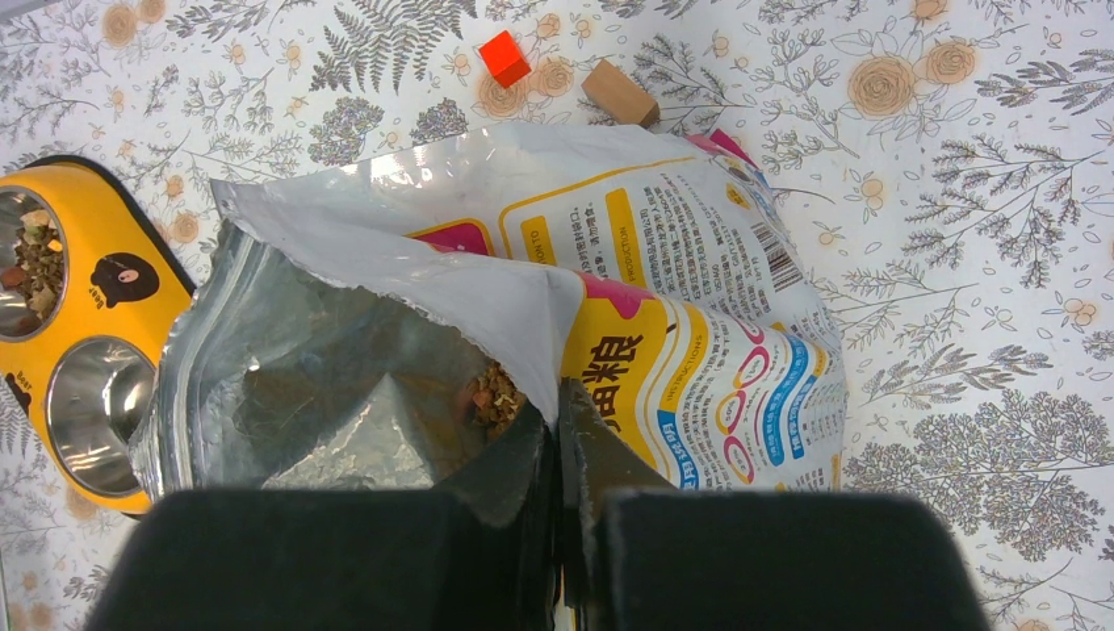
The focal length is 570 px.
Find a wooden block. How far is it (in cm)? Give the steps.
Location: (608, 86)
Edge pixels: (591, 74), (653, 123)
Size in pixels = √((653 - 591)² + (123 - 74)²) = 79 px
Physical size ≈ 5.4 cm
Depth = focal length × physical size / size in pixels = 570 × 5.4 / 79 = 39.0 cm
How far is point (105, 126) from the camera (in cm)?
53.0
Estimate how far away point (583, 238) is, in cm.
19.6
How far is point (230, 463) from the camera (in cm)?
16.8
